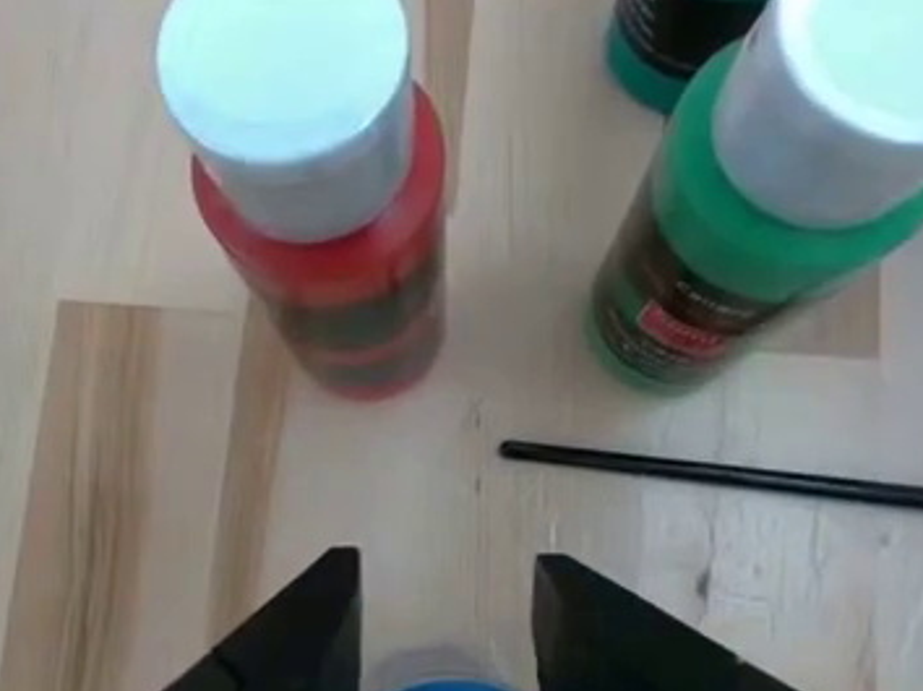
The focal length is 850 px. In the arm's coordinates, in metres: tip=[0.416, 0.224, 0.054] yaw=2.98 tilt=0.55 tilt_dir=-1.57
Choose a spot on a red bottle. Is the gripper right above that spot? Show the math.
Red bottle: pixel (311, 217)
Going straight down, the gripper lands at: (455, 592)
Gap right in the image ≈ -0.016 m
Gap up in the image ≈ 0.041 m
Image right, in the arm's axes = (cos(yaw), sin(yaw)) = (cos(2.98), sin(2.98)) = (-0.987, 0.161)
Image up, in the arm's axes = (-sin(yaw), cos(yaw)) = (-0.161, -0.987)
Move = gap right * image right + gap up * image up = -0.016 * (-0.987, 0.161) + 0.041 * (-0.161, -0.987) = (0.009, -0.043) m
New position = tip + move = (0.416, 0.224) + (0.009, -0.043) = (0.425, 0.181) m
Length of the move = sqrt(0.009^2 + (-0.043)^2) = 0.044 m
Lined up (within 0.02 m)? 0.044 >= 0.02, so no
